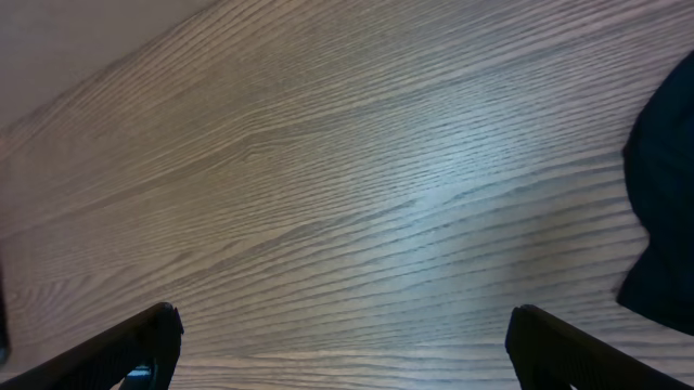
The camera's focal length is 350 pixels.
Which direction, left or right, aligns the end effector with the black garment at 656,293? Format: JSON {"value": "right"}
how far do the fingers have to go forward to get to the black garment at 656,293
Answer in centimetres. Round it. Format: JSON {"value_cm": 11}
